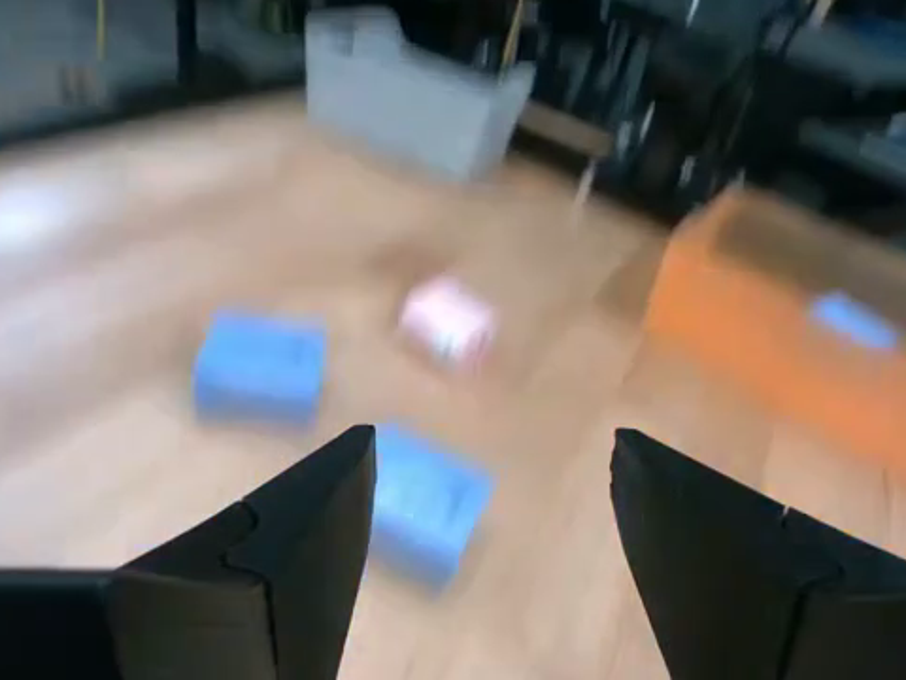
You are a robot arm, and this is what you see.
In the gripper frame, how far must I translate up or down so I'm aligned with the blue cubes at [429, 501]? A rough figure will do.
Down by 9 centimeters.
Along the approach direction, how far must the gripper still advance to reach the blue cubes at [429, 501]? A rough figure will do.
Approx. 11 centimeters.
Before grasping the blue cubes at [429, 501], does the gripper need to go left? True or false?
True.
